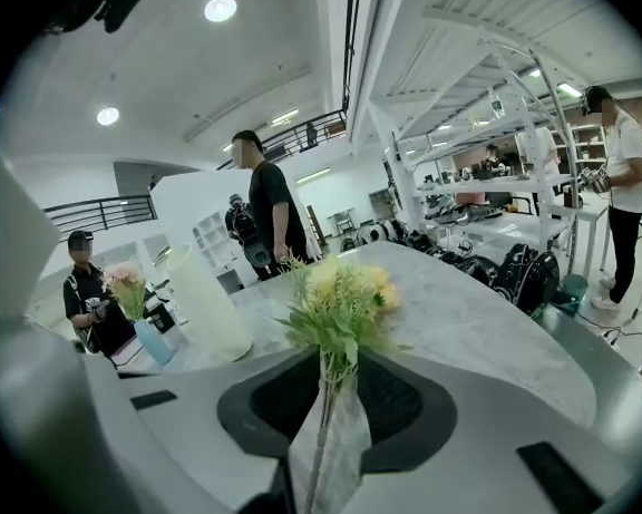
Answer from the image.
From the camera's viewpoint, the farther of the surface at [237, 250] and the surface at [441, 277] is the surface at [237, 250].
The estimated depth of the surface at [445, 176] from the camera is 4.77 m.
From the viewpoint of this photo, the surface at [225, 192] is 3.40 m away.
